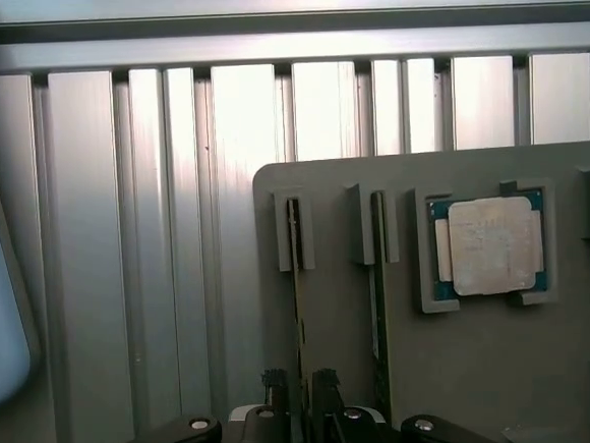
open gripper how much for the square silver processor? Round it. About 2in, judging by the image.
The square silver processor is how far from the camera? Round it. The depth is 7in.
how far away is the grey holder from the camera in this shot
Round it. 8in from the camera.
